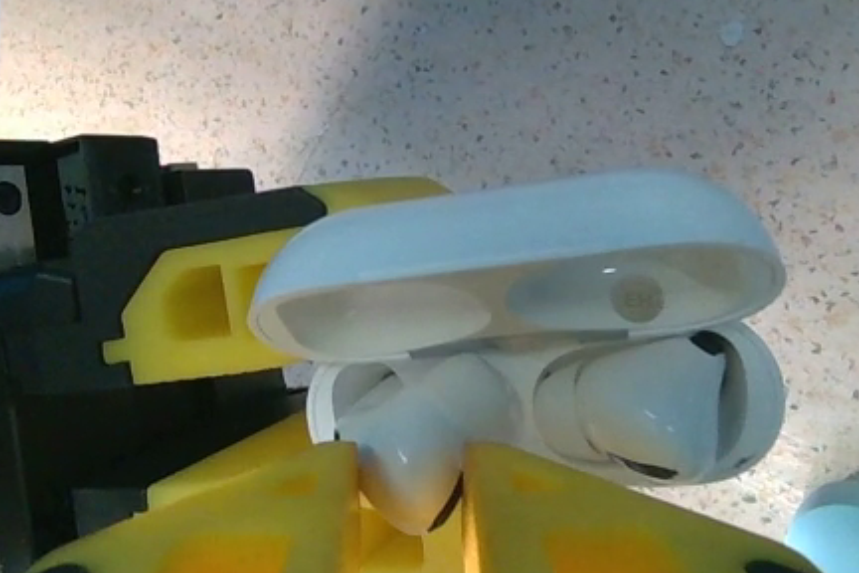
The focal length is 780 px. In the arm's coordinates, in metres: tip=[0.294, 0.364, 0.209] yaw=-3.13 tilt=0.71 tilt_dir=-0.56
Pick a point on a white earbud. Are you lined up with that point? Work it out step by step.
White earbud: pixel (430, 444)
Where the gripper would land, going straight down: (412, 482)
Offset right in the picture ≈ 0.003 m
Offset up in the picture ≈ 0.005 m
Picture right, in the arm's axes = (cos(yaw), sin(yaw)) = (cos(-3.13), sin(-3.13)) = (-1.000, -0.012)
Picture up, in the arm's axes = (-sin(yaw), cos(yaw)) = (0.012, -1.000)
Move = offset right · picture right + offset up · picture up = 0.003 · (-1.000, -0.012) + 0.005 · (0.012, -1.000) = (-0.003, -0.005) m
Target = tip + move = (0.294, 0.364) + (-0.003, -0.005) = (0.291, 0.359) m
Length of the move = √((-0.003)² + (-0.005)²) = 0.006 m
Lined up (within 0.02 m)? 0.006 < 0.02, so yes
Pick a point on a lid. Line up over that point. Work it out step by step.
Lid: pixel (517, 255)
Where the gripper would land, going straight down: (412, 482)
Offset right in the picture ≈ 0.015 m
Offset up in the picture ≈ 0.029 m
Picture right, in the arm's axes = (cos(yaw), sin(yaw)) = (cos(-3.13), sin(-3.13)) = (-1.000, -0.012)
Picture up, in the arm's axes = (-sin(yaw), cos(yaw)) = (0.012, -1.000)
Move = offset right · picture right + offset up · picture up = 0.015 · (-1.000, -0.012) + 0.029 · (0.012, -1.000) = (-0.015, -0.029) m
Target = tip + move = (0.294, 0.364) + (-0.015, -0.029) = (0.279, 0.335) m
Length of the move = √((-0.015)² + (-0.029)²) = 0.033 m
Lined up before moving (within 0.02 m)? 0.033 ≥ 0.02, so no
